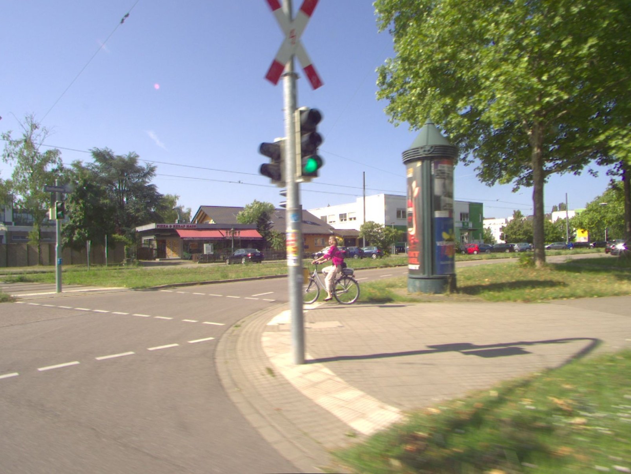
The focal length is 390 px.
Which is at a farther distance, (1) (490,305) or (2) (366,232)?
(2) (366,232)

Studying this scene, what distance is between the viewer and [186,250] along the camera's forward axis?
157 ft

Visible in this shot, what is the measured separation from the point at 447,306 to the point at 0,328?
10036mm

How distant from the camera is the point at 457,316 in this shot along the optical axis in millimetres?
8722

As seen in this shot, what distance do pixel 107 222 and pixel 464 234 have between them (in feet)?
207

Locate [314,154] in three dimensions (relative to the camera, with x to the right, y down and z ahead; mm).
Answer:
(-16, -987, 4851)

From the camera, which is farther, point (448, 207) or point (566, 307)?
point (448, 207)

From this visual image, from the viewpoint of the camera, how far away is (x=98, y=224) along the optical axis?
35.4 m

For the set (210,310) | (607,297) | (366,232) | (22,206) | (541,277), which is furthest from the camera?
(366,232)

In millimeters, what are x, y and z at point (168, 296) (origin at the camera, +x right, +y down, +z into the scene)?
(-4601, 1802, 11992)

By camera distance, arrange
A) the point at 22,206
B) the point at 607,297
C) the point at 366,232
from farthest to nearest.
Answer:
the point at 366,232 > the point at 22,206 > the point at 607,297

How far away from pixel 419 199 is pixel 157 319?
8133mm

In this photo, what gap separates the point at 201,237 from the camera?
1643 inches

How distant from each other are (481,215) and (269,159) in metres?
82.4

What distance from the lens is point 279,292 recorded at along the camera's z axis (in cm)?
1345

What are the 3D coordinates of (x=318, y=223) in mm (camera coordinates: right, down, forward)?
(550, -2089, 62397)

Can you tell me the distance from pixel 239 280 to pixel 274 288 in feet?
8.91

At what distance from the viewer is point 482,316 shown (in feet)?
28.6

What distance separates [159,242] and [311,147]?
44481 mm

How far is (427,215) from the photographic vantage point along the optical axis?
11.9 meters

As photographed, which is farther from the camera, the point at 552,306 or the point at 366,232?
the point at 366,232

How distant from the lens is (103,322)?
8.07 m

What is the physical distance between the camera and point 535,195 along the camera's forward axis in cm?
1676
